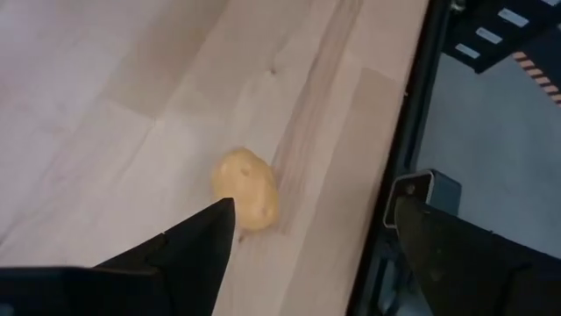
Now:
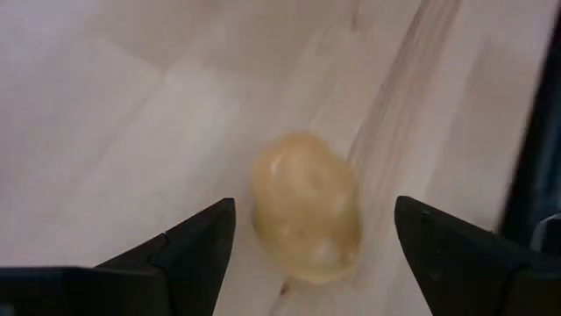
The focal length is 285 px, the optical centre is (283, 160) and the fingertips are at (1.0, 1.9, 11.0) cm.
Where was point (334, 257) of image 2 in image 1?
[261, 213]
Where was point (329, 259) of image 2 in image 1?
[257, 214]
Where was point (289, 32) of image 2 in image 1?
[230, 81]
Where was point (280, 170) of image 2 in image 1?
[225, 171]
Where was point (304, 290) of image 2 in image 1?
[252, 238]
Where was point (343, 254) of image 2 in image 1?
[264, 209]
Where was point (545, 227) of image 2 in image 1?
[394, 186]
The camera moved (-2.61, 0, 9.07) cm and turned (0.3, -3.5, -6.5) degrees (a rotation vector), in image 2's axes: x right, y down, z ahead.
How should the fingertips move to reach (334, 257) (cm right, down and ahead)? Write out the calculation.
Same point in image 1: (261, 213)
Lens distortion: small
Corrected for the turn = (261, 213) rotated by (-0.3, 3.5, 6.5) degrees = (272, 213)
Shift in x = 272 - 334 = -62 px
Pixels from centre = 272 - 283 = -11 px
Depth = (focal length · move right - pixels from centre · move ahead) / shift = (285 · (-2.61) - (-11) · 9.07) / (-62) = (-743.85 - (-99.77)) / (-62) = -644.08 / (-62) = 10.4 cm
Right of the camera = (x - centre x) · depth / focal length = (334 - 283) · 10.4 / 285 = 1.9 cm
Down from the camera = (y - centre y) · depth / focal length = (257 - 160) · 10.4 / 285 = 3.5 cm
From the fingertips = (right, down, depth) - fingertips = (1.9, 3.5, 10.4) - (1.0, 1.9, 11.0) = (0.9, 1.6, -0.6) cm
If I closed now, would that point be between the fingertips? maybe
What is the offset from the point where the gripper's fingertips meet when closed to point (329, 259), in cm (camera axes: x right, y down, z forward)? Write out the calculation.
Same point in image 1: (257, 214)
Lens distortion: small
Corrected for the turn = (257, 214) rotated by (-0.3, 3.5, 6.5) degrees = (268, 213)
Shift in x = 268 - 329 = -61 px
Pixels from centre = 268 - 283 = -15 px
Depth = (focal length · move right - pixels from centre · move ahead) / shift = (285 · (-2.61) - (-15) · 9.07) / (-61) = (-743.85 - (-136.05)) / (-61) = -607.8 / (-61) = 10.0 cm
Right of the camera = (x - centre x) · depth / focal length = (329 - 283) · 10.0 / 285 = 1.6 cm
Down from the camera = (y - centre y) · depth / focal length = (259 - 160) · 10.0 / 285 = 3.5 cm
From the fingertips = (right, down, depth) - fingertips = (1.6, 3.5, 10.0) - (1.0, 1.9, 11.0) = (0.6, 1.6, -1.0) cm
If I closed now, would that point be between the fingertips? maybe
